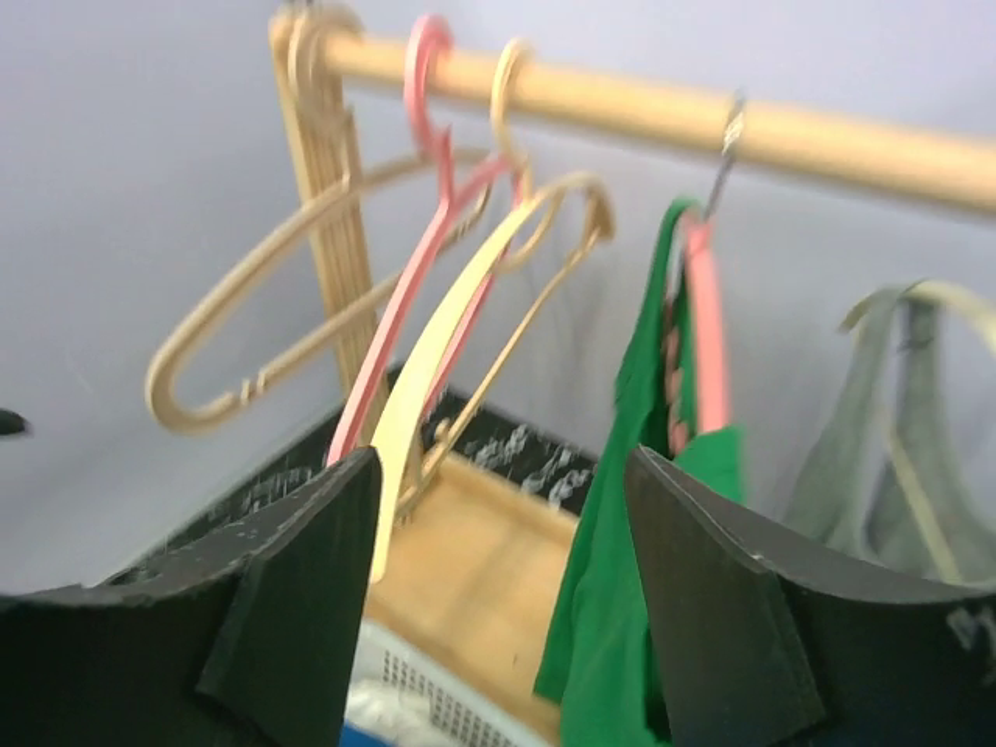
TCP lateral offset to the grey cloth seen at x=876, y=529: 240 millimetres right
the grey cloth forward distance from tips along the gripper's pointing direction: 93 millimetres
